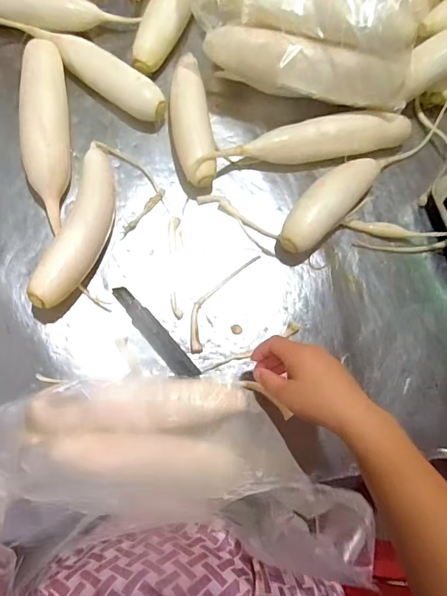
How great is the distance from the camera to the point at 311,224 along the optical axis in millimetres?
557

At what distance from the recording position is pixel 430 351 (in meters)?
0.613

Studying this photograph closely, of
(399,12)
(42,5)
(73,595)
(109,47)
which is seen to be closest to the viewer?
(73,595)

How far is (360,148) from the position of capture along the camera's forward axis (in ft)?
2.037

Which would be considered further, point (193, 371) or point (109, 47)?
point (109, 47)

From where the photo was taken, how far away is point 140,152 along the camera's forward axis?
2.007 ft

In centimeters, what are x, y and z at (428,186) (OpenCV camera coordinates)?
(30.8, -16.7, 66.5)

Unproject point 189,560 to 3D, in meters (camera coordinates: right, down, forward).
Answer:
(-0.027, 0.212, 0.323)

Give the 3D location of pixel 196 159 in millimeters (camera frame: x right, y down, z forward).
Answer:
(-37, -186, 567)

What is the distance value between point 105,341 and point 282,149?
14.44 inches

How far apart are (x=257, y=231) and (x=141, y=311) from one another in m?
0.204

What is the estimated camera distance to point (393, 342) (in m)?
0.610

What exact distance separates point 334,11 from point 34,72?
388mm

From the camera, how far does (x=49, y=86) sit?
0.553 meters

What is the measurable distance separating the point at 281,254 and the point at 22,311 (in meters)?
0.369

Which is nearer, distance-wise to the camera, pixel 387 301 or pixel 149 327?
pixel 149 327

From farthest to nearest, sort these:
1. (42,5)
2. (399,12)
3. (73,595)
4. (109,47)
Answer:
(109,47) > (42,5) > (399,12) > (73,595)

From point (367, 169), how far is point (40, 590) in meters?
0.609

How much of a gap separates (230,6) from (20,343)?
495 millimetres

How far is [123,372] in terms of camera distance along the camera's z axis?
542 mm

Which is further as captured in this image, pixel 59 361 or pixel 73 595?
pixel 59 361

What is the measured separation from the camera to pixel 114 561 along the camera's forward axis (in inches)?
12.61

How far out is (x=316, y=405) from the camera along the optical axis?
38.5 cm
